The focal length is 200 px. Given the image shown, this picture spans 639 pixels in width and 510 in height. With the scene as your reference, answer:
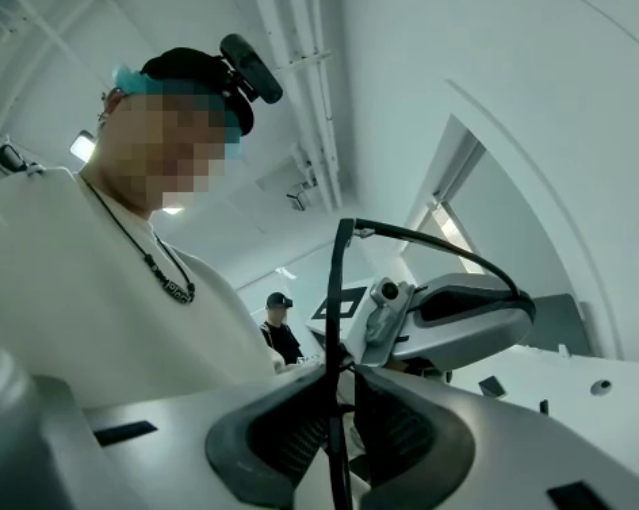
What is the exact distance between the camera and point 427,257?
1.845 metres

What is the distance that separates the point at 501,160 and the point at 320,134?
1.659 metres

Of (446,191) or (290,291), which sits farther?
(290,291)

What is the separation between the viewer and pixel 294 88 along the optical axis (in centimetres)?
131.8

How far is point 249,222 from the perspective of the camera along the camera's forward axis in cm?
304.6

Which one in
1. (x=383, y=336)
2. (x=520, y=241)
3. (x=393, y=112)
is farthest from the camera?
(x=393, y=112)

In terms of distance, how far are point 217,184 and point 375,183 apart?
2065 millimetres

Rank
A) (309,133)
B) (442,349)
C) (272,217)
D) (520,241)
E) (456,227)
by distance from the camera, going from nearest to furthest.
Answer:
(442,349), (520,241), (456,227), (309,133), (272,217)

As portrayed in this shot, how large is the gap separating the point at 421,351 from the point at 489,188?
1.145m

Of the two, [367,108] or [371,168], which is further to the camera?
[371,168]

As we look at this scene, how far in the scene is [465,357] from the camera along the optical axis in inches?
4.17

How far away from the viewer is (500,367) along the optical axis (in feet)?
2.008

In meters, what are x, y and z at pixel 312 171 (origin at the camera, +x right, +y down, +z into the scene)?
(-0.104, -1.035, 2.434)

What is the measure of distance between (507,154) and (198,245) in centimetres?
365.9

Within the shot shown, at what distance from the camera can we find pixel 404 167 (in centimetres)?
122.8

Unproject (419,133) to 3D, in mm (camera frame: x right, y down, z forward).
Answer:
(503, -646, 904)

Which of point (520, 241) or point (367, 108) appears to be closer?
point (520, 241)

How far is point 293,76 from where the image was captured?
1218mm

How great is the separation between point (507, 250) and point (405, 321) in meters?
1.171

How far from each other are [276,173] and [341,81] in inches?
72.33

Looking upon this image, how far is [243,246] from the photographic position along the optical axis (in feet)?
9.791

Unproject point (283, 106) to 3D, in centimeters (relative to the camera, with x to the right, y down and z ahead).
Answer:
(-40.2, -154.7, 187.8)

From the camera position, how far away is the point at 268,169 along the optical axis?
2.709 meters
